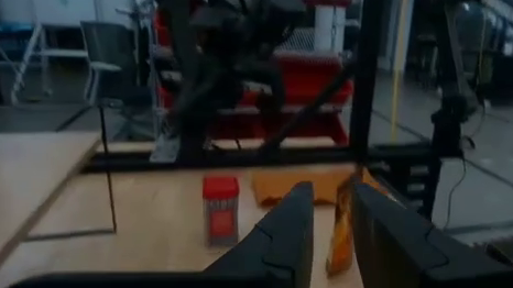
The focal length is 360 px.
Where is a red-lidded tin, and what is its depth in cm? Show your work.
Position in the image: (219, 187)
Edge pixels: (220, 176), (220, 245)
Size in pixels = 245 − 176 = 69 px
Actual size ≈ 9.0 cm
Depth = focal length × actual size ÷ size in pixels = 360 × 9.0 ÷ 69 = 47.0 cm
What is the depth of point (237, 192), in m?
0.455
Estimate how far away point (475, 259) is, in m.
0.061
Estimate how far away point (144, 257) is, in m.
0.437
